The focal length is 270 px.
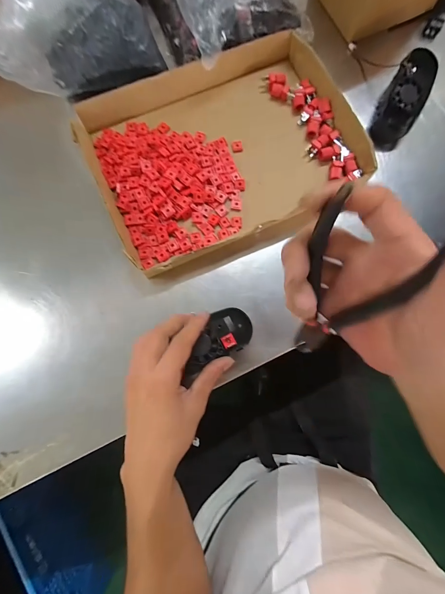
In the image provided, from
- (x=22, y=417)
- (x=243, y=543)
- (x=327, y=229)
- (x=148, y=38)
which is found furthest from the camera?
(x=22, y=417)

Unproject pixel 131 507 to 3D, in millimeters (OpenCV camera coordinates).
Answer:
(-83, 192, 248)

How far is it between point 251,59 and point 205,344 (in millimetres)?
373

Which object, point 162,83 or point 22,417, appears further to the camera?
point 22,417

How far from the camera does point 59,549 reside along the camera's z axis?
804 millimetres

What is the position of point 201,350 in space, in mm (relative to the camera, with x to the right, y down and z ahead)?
(-22, 56, 285)

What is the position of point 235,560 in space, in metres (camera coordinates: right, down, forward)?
(0.015, 0.300, 0.309)

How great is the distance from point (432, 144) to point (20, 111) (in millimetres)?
673

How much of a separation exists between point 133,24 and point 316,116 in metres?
0.259

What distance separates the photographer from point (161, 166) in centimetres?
34.0

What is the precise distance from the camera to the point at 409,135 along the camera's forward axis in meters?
0.374

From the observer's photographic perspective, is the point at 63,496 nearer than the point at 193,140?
No

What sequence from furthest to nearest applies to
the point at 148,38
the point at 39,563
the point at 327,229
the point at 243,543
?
the point at 39,563 > the point at 148,38 > the point at 243,543 > the point at 327,229

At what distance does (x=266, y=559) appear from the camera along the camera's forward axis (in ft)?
0.941

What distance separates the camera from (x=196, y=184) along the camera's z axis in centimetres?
34.0

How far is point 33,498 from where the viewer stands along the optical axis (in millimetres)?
794

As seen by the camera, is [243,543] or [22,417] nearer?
[243,543]

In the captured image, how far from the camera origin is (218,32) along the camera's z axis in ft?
1.123

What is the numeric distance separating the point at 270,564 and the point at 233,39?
2.030 feet

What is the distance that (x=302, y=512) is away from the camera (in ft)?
1.039

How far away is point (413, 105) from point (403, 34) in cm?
15.6

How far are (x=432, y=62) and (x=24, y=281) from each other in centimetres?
77.3

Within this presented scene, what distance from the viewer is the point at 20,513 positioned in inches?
29.99
